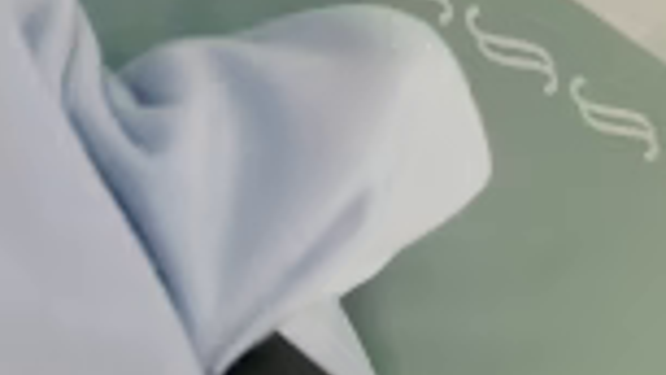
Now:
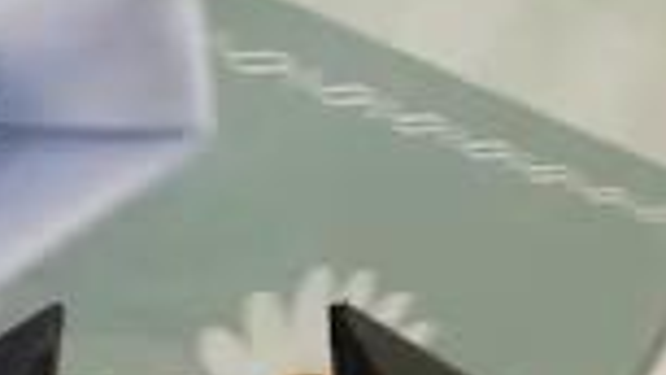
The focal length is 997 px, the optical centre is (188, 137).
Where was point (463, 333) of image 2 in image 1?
out of view
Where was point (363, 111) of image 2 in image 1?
out of view
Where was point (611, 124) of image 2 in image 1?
out of view
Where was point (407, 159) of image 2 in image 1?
out of view
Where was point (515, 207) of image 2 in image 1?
out of view
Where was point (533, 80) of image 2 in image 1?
out of view
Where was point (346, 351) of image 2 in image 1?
on the gripper
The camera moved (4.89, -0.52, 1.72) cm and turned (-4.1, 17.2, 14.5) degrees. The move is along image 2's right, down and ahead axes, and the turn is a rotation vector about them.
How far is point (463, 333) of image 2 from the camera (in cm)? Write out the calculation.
In image 1: out of view, so can't triangulate
Depth ≈ 38.2 cm
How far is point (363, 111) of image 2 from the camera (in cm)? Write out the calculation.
In image 1: out of view, so can't triangulate
Depth ≈ 32.1 cm
